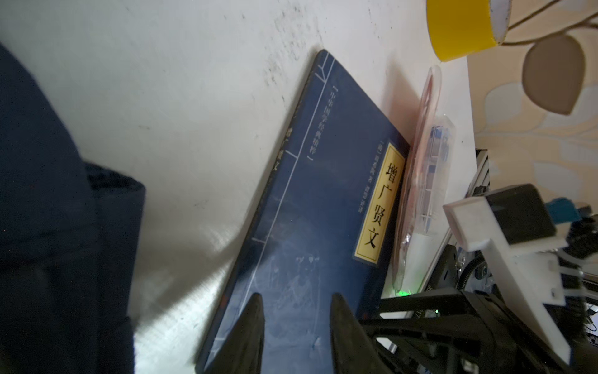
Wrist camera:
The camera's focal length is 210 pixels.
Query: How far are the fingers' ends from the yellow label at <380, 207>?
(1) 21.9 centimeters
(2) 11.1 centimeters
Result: (2)
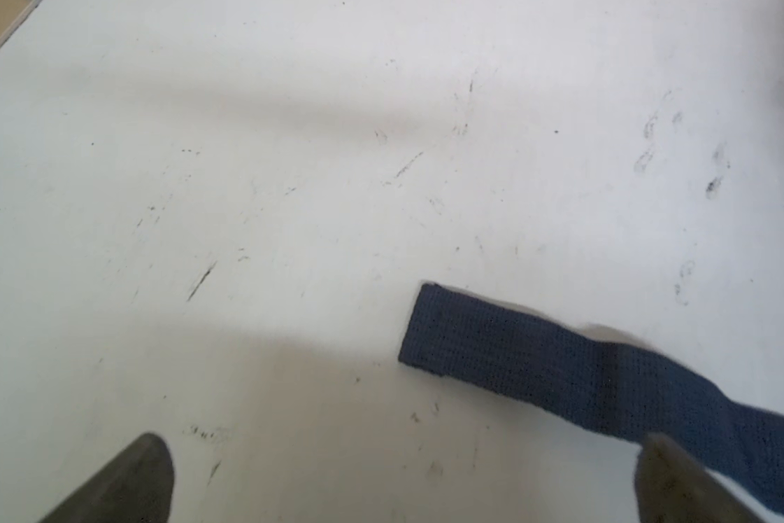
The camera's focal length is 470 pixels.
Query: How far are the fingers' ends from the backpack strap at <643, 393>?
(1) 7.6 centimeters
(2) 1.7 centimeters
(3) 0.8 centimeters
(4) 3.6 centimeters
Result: (1)
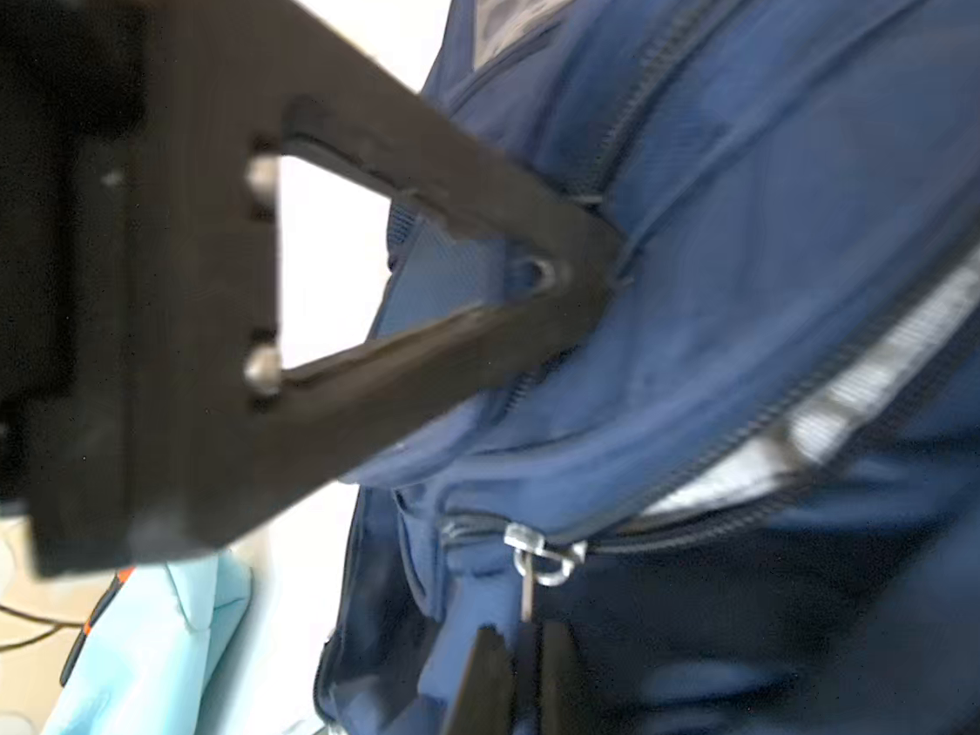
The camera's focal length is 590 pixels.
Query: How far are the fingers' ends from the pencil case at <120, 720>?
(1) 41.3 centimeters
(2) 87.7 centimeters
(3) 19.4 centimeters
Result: (1)
